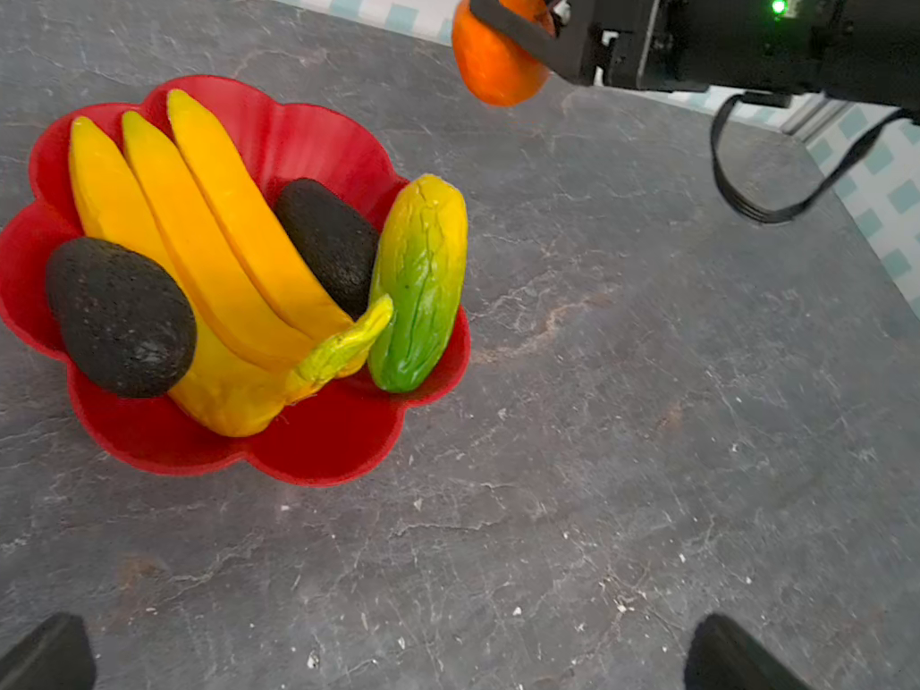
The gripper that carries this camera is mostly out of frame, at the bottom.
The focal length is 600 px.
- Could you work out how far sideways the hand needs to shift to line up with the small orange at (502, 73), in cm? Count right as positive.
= +6.6
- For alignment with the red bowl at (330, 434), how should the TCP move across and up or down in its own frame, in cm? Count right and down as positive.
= (-2.5, +10.3)
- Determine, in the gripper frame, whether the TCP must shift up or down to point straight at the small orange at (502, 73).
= up
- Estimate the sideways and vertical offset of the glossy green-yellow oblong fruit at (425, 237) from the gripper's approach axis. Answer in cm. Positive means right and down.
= (+2.6, +2.6)
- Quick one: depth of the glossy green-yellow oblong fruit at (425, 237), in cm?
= 32.9
